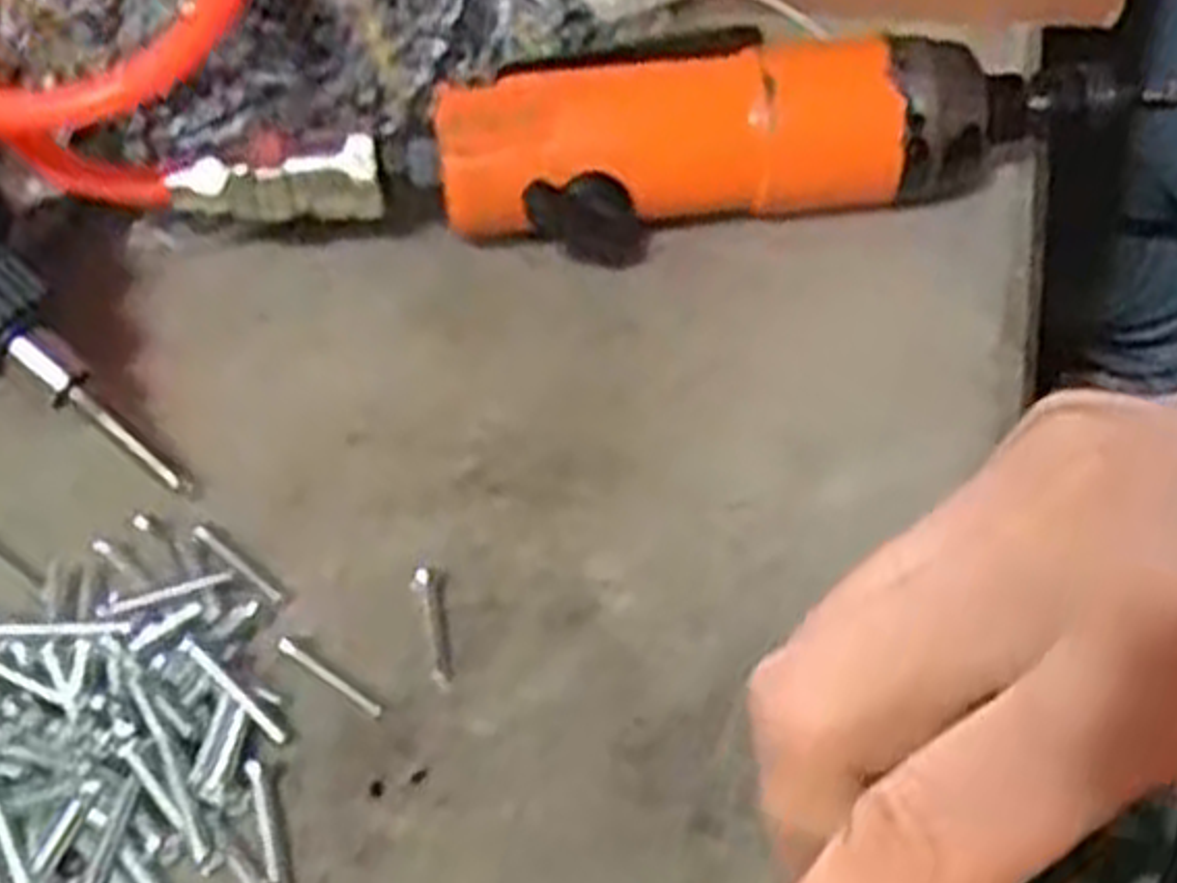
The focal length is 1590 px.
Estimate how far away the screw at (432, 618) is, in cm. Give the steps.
Endpoints: (429, 565), (439, 686)
Actual size ≈ 2.5 cm
Apparent size = √((439 − 429)² + (686 − 565)²) = 121 px
Depth = focal length × actual size ÷ apparent size = 1590 × 2.5 ÷ 121 = 32.9 cm
